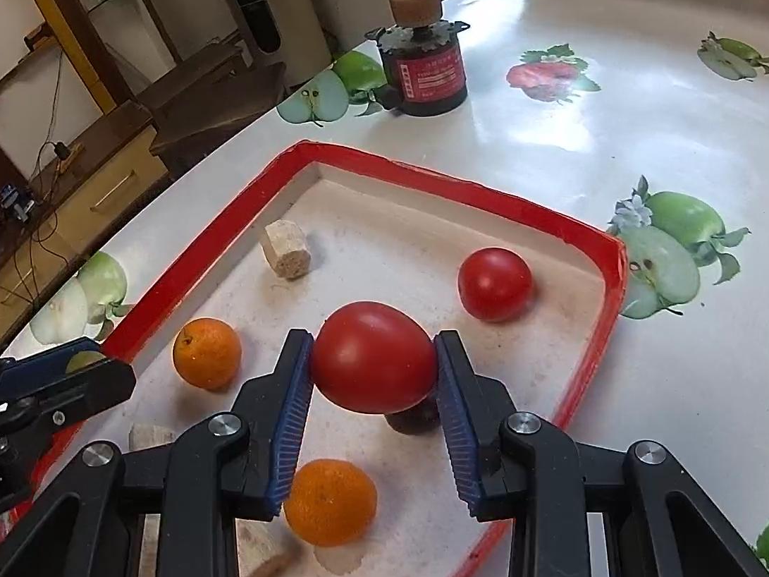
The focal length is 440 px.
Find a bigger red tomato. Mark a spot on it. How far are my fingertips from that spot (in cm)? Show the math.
Where the fingertips would meet: pixel (373, 350), depth ~ 12.9 cm
Bigger red tomato: pixel (373, 357), depth ~ 10.5 cm
Ahead = object depth - fingertip depth = 10.5 - 12.9 = -2.4 cm
Right of the fingertips ~ 0.0 cm
Down from the fingertips ~ -0.5 cm
Straight-line distance = sqrt(ahead**2 + right**2 + down**2) = sqrt((-2.4)**2 + 0.0**2 + (-0.5)**2) = 2.5 cm
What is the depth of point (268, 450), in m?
0.07
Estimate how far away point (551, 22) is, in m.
0.36
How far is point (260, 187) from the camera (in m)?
0.26
